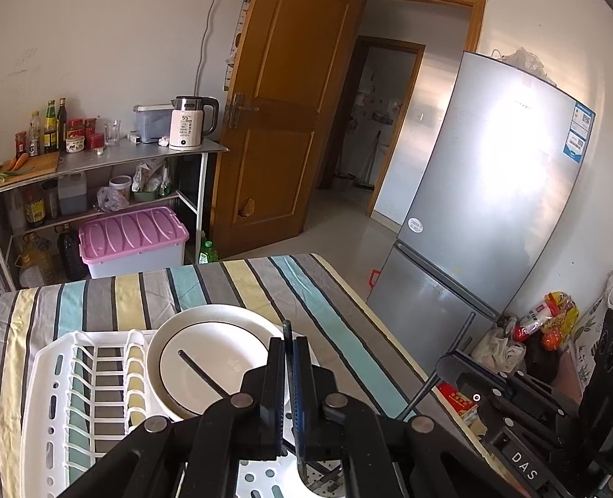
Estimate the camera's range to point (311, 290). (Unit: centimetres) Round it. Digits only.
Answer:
51
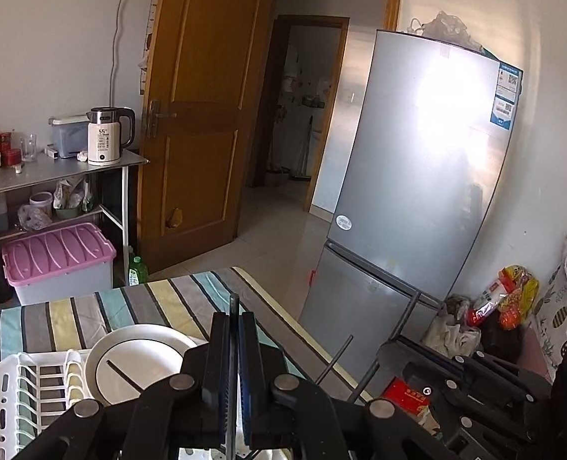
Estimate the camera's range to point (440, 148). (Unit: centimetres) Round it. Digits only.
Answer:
80
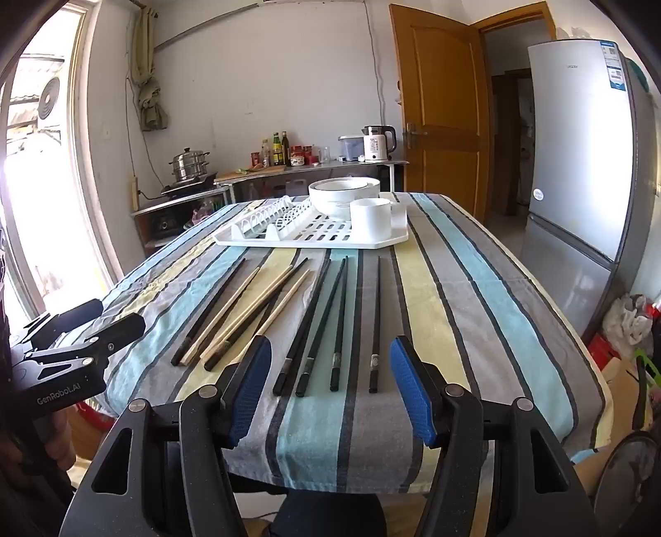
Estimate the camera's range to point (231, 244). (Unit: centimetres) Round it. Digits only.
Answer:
45
